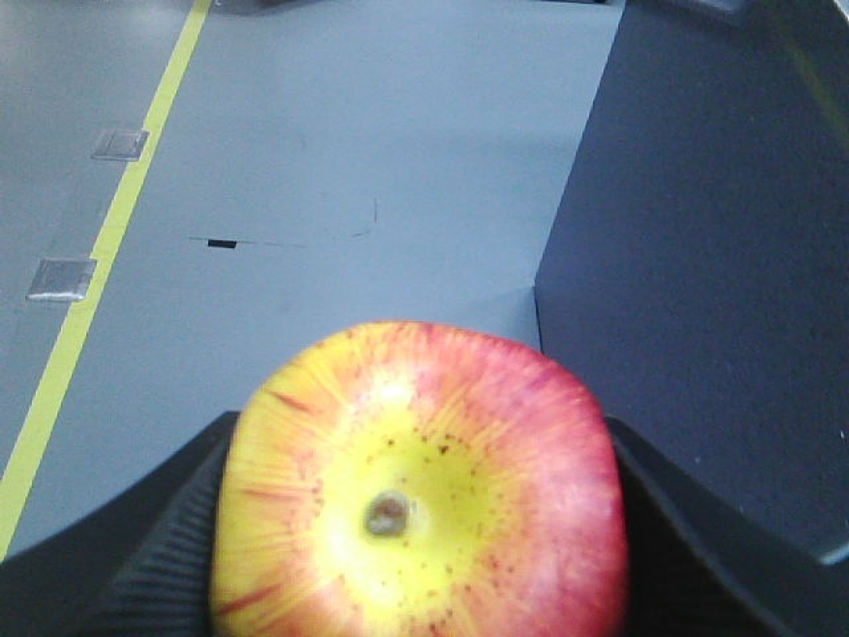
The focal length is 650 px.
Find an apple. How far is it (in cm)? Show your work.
Location: (419, 485)
Edge pixels: (223, 479), (617, 479)
Size in the image = 617 − 223 = 394 px
Actual size ≈ 6.3 cm
Distance = focal length × actual size ÷ size in the image = 650 × 6.3 ÷ 394 = 10.4 cm
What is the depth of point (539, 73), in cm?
201.1
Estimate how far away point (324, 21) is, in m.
2.11
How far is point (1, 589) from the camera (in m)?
0.07
